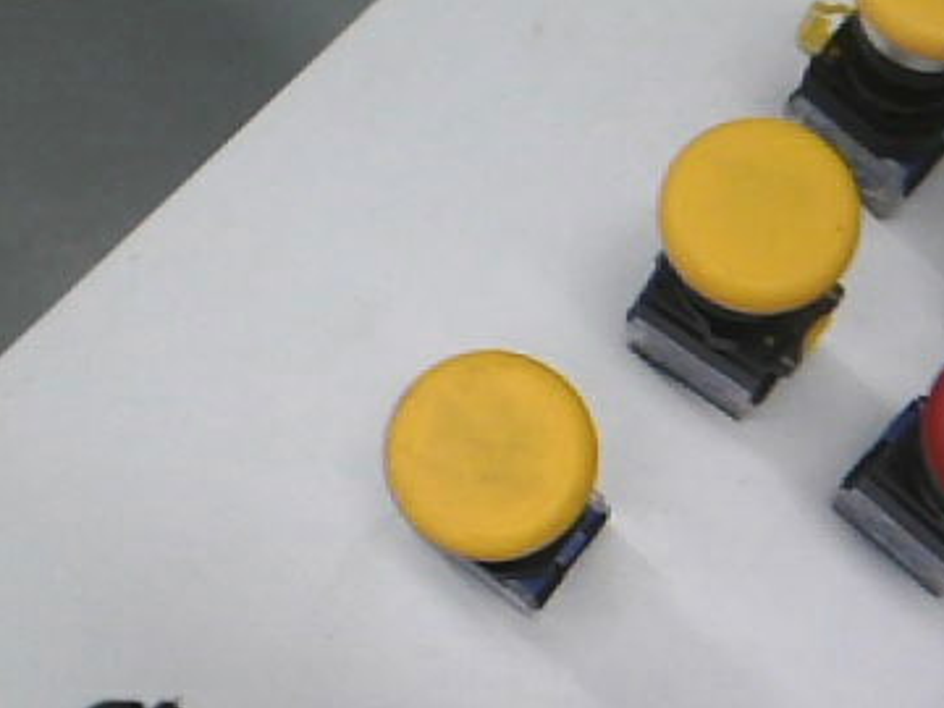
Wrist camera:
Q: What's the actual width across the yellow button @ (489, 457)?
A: ~1.5 in
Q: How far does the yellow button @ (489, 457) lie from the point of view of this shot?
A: ~9.0 in
